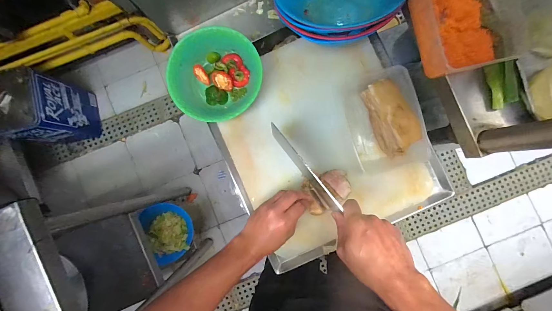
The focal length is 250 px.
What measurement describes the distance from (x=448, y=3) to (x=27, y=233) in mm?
805

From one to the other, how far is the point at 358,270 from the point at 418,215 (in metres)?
1.131

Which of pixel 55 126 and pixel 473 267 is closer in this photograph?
pixel 55 126

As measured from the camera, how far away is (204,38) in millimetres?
475

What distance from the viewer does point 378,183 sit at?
475mm

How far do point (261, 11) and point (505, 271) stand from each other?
1.572 metres

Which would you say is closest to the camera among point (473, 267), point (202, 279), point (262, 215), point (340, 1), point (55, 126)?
point (202, 279)

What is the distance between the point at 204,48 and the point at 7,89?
38.35 inches

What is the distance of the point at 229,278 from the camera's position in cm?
36.4

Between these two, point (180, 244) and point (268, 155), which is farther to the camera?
point (180, 244)

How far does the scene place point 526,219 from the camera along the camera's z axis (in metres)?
1.231

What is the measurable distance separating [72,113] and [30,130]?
166mm

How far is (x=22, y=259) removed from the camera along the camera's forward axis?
0.426m

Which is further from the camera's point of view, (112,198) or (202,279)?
(112,198)

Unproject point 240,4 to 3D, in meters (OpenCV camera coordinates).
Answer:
(-0.074, -0.318, 0.527)

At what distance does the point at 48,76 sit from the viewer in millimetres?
1072

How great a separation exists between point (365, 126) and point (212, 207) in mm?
964

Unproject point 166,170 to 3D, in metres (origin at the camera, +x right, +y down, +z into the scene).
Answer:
(-0.565, 0.076, 1.294)

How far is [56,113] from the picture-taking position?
3.507 feet

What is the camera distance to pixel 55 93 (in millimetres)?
1077

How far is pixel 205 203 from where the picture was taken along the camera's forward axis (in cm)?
126.1

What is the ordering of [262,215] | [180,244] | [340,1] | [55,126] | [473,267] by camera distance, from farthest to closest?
[473,267]
[55,126]
[180,244]
[340,1]
[262,215]

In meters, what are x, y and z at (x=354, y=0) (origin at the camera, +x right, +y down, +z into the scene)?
(0.141, -0.278, 0.450)
